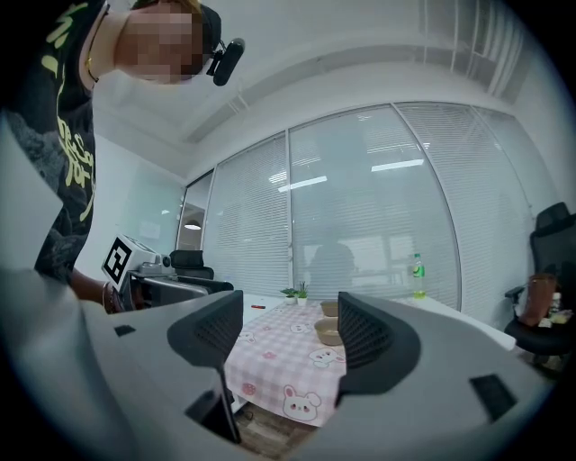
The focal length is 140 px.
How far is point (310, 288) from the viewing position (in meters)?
0.834

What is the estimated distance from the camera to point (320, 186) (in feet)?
3.162

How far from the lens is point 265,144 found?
4.475 feet

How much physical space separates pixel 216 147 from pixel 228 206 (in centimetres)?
130.7

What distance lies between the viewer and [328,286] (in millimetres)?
790

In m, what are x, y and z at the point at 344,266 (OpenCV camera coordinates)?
(0.341, 0.246, 0.783)

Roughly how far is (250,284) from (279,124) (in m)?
1.677

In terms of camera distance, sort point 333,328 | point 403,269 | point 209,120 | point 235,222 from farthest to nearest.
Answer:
point 209,120 → point 235,222 → point 403,269 → point 333,328

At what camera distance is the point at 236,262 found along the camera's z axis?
1.126 m

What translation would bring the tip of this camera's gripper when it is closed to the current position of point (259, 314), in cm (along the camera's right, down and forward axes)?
(-13.2, 36.2, 46.1)

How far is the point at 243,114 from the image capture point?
1.804 meters

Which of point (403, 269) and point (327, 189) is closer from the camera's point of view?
point (403, 269)

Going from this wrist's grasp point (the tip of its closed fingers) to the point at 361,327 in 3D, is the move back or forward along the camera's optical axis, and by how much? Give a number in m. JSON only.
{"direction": "back", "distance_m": 0.052}

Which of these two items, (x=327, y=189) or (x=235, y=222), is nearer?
(x=327, y=189)

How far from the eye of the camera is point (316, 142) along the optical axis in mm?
1075

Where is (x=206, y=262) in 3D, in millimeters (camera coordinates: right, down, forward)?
(-886, 380, 1298)

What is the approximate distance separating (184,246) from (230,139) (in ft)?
5.723

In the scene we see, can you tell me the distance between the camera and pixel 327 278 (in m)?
0.807

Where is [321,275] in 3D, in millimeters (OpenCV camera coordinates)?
(209, 313, 825)

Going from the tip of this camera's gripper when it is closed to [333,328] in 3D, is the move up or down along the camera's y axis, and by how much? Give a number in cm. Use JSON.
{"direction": "down", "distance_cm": 27.7}

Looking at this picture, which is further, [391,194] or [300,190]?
[300,190]

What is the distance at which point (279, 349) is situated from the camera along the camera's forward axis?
298mm

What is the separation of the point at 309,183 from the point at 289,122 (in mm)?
884

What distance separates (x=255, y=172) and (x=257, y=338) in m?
1.340

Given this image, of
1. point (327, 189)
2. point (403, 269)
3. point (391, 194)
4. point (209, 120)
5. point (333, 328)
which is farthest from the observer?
point (209, 120)

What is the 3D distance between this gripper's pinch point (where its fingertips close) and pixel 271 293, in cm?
92.8

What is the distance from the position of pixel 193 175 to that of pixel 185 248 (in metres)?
1.242
